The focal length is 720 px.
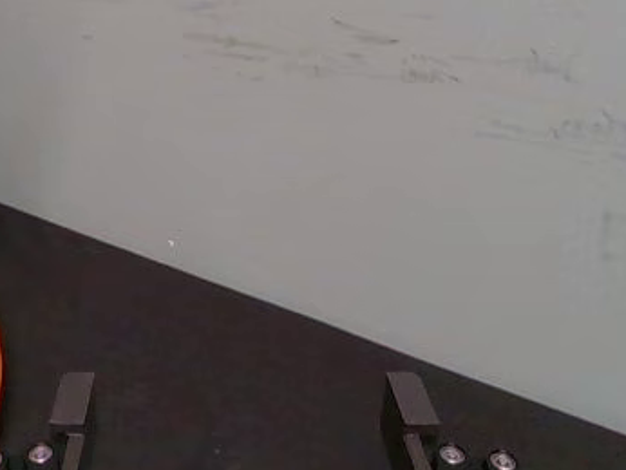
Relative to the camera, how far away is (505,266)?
1.418 feet

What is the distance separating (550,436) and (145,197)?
0.971ft

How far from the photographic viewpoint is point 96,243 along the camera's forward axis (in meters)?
0.52

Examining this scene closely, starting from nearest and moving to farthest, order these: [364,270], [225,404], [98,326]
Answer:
[225,404] → [98,326] → [364,270]

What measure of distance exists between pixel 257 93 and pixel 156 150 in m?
0.09

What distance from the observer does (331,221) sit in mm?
459

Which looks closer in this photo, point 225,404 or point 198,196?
point 225,404

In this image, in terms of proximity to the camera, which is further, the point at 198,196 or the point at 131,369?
the point at 198,196

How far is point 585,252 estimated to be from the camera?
415 mm

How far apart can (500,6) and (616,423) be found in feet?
0.80

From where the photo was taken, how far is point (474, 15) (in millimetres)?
392

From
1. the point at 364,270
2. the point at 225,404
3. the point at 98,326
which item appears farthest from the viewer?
the point at 364,270

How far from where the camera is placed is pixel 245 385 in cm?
40.0

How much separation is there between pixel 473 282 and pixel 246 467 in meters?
0.18

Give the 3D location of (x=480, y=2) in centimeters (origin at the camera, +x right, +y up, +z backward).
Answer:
(8.9, 12.6, -38.9)

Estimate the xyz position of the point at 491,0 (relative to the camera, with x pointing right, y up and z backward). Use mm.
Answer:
(94, 126, -387)

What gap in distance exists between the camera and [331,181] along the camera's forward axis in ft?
1.48

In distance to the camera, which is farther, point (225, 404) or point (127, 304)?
point (127, 304)

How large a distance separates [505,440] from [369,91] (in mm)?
206

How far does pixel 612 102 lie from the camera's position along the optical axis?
38.5cm

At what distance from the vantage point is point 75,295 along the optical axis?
44.9 cm

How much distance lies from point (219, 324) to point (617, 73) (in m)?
0.27

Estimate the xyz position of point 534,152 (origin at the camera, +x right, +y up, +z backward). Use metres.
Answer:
(0.120, 0.046, -0.407)
